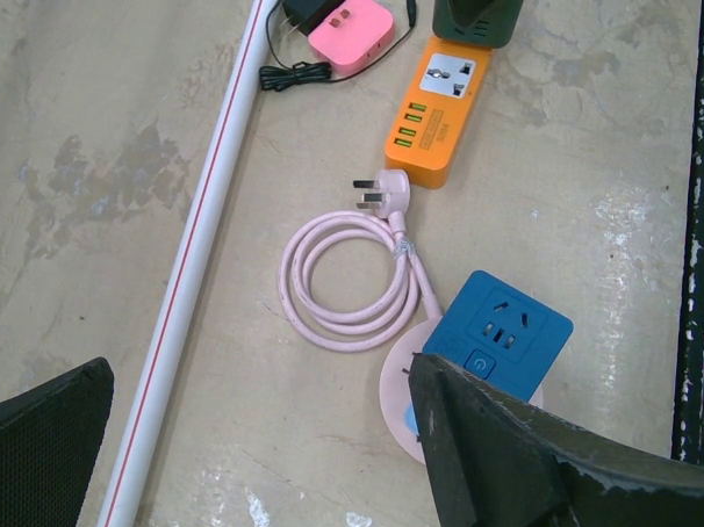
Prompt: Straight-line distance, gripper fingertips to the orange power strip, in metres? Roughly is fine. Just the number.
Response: 0.30

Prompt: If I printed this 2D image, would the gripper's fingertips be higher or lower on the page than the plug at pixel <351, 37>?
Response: lower

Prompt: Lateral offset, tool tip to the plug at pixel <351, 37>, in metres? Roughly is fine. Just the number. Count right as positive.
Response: 0.06

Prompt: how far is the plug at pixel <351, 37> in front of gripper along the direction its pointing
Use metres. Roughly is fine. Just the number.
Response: 0.36

